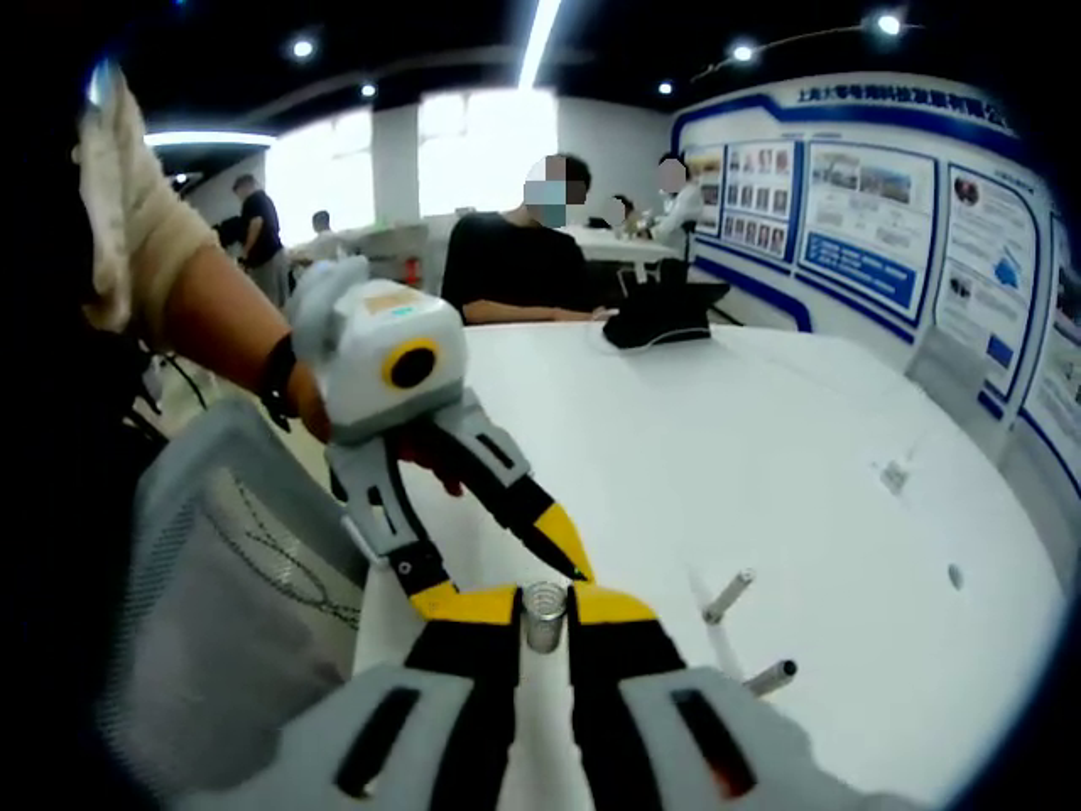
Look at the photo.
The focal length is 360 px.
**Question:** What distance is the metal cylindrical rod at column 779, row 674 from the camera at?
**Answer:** The camera is 121 mm from the metal cylindrical rod at column 779, row 674.

